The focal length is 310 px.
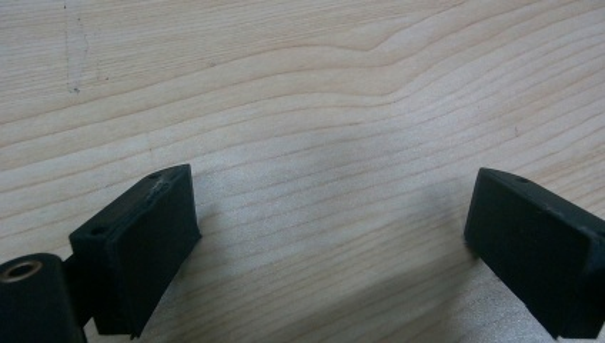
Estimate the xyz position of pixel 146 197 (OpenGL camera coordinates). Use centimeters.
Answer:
(-3.6, -0.6, -7.0)

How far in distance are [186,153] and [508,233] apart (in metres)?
0.101

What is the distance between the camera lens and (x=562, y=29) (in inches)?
5.54

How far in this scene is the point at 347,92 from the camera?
0.407 feet

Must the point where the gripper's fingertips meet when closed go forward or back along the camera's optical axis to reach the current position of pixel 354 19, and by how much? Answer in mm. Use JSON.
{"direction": "forward", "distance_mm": 29}

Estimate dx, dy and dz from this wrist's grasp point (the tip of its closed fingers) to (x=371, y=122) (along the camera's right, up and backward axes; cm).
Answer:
(1.7, 2.6, -0.4)

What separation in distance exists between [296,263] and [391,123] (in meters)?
0.063

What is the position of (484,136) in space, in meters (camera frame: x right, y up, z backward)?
(0.068, 0.013, -0.116)

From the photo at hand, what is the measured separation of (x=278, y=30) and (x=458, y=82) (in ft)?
0.264

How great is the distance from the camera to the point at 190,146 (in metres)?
0.113

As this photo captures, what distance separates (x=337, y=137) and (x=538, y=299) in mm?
74

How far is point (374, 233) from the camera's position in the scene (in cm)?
9.9

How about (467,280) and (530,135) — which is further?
(530,135)

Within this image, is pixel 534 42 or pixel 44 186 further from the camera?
pixel 534 42

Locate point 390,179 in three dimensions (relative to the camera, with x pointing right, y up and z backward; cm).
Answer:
(3.0, -0.3, -10.8)

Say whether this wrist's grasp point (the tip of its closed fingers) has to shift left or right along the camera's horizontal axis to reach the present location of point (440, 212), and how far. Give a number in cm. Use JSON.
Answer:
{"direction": "right", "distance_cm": 3.6}

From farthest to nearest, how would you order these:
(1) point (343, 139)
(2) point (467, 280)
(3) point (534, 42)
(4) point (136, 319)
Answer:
(3) point (534, 42), (1) point (343, 139), (2) point (467, 280), (4) point (136, 319)

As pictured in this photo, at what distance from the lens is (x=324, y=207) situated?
4.05 inches

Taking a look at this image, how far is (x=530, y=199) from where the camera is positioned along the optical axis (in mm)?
67

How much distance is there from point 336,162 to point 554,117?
0.290 feet

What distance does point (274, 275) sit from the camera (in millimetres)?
94

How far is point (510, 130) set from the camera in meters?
0.117

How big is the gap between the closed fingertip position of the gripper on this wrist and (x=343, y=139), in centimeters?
2.0

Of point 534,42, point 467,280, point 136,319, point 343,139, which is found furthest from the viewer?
point 534,42

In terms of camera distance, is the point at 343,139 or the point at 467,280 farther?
the point at 343,139

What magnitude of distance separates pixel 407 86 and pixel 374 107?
0.060 ft

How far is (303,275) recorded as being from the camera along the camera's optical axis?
94 millimetres
